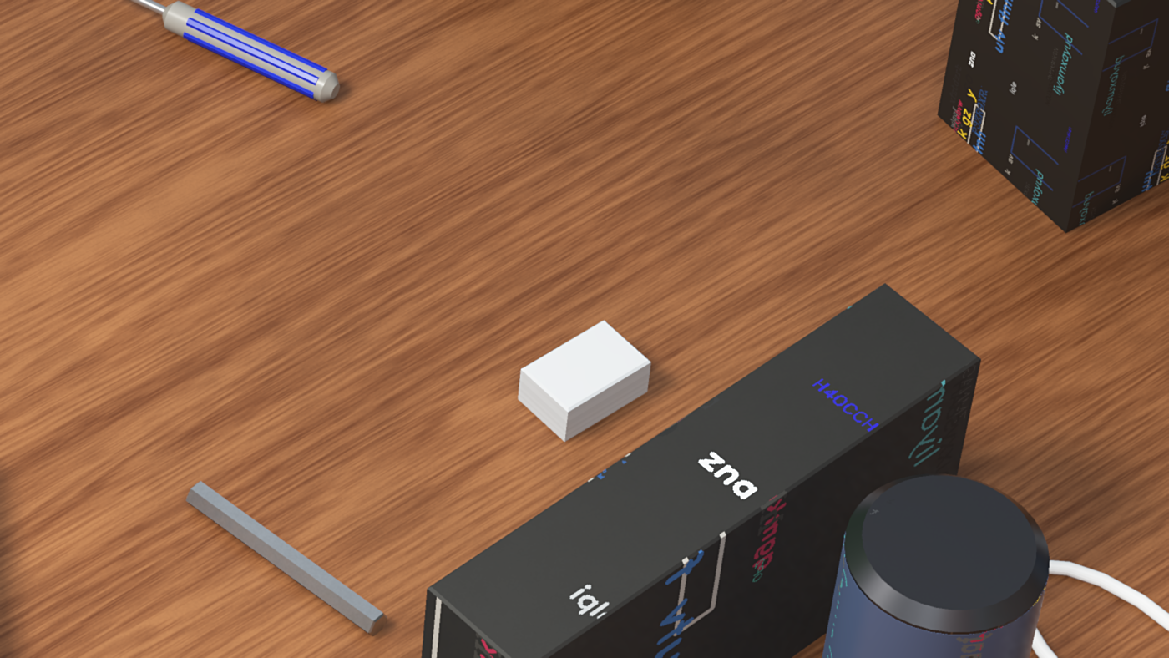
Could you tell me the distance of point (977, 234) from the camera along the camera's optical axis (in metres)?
1.444

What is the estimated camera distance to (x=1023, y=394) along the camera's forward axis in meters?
1.399

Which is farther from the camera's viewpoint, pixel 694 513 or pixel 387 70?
pixel 387 70

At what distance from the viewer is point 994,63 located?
4.721ft

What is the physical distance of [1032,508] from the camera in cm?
136.8

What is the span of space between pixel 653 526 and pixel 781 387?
2.53 inches

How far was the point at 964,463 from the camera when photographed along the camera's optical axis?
1.378 meters

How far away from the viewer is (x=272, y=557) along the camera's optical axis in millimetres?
1327

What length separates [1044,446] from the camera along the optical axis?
138.6cm

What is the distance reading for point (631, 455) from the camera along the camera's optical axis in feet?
4.124

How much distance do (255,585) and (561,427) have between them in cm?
10.7

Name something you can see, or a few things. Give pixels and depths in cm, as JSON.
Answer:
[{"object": "screwdriver", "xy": [247, 50], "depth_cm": 146.1}]

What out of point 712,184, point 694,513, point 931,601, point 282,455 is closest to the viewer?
point 931,601

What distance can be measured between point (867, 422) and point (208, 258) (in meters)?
0.243

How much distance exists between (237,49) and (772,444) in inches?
11.14

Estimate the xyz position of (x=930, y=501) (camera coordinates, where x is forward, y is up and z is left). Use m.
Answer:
(1.189, -0.044, -0.089)

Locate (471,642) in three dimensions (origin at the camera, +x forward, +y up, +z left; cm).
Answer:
(121.7, -8.3, 3.0)

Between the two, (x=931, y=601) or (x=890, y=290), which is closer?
(x=931, y=601)
